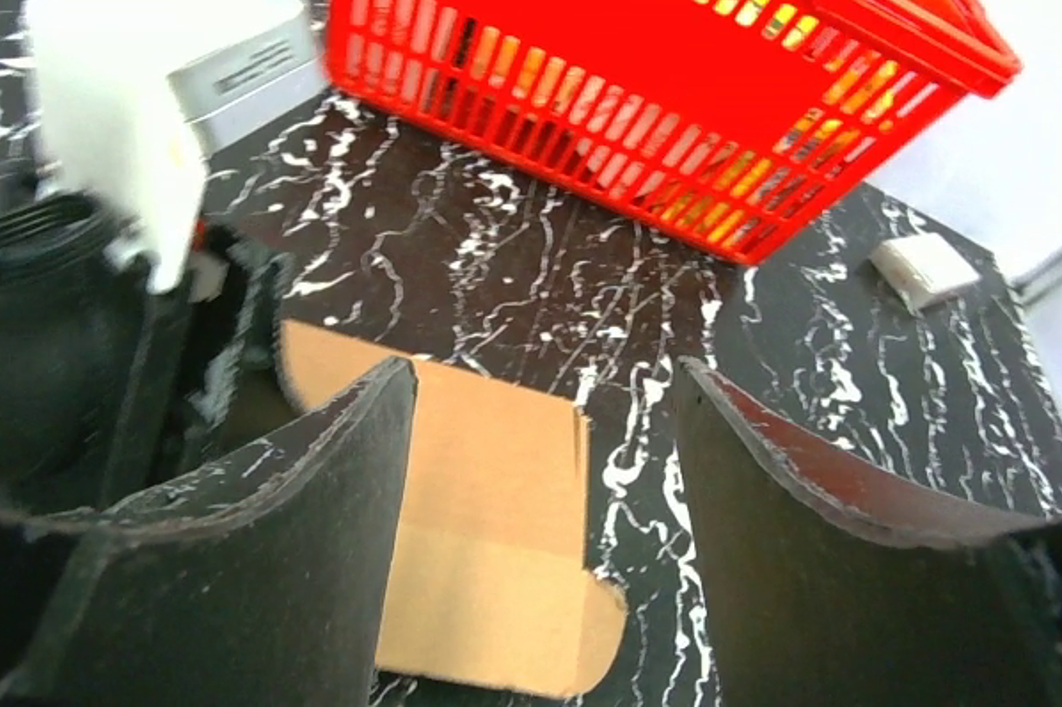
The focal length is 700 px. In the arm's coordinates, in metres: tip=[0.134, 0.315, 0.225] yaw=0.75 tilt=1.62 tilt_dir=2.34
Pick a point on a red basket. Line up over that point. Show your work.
Red basket: at (594, 18)
Spot straight below the gripper: (375, 657)
Gap right in the picture ≈ 0.057 m
Gap up in the picture ≈ 0.335 m
Picture right, in the arm's axes = (cos(yaw), sin(yaw)) = (cos(0.75), sin(0.75)) = (0.732, 0.682)
Picture up, in the arm's axes = (-sin(yaw), cos(yaw)) = (-0.682, 0.732)
Move = gap right · picture right + gap up · picture up = 0.057 · (0.732, 0.682) + 0.335 · (-0.682, 0.732) = (-0.187, 0.284) m
Goal = tip + move = (0.134, 0.315) + (-0.187, 0.284) = (-0.053, 0.599) m
Distance to move = √((-0.187)² + 0.284²) = 0.340 m
Lined up already (within 0.02 m)? 0.340 ≥ 0.02, so no
